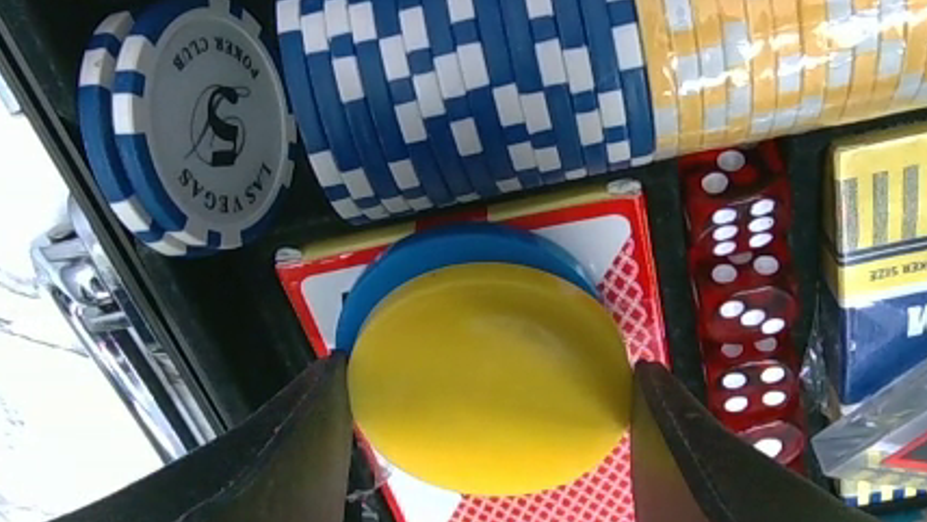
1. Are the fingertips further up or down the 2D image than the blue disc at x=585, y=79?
down
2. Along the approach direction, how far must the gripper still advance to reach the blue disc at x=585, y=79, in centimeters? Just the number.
0.9
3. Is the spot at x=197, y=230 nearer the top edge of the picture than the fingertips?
yes
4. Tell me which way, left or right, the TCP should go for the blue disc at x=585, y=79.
right
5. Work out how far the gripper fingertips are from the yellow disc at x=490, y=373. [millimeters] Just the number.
8
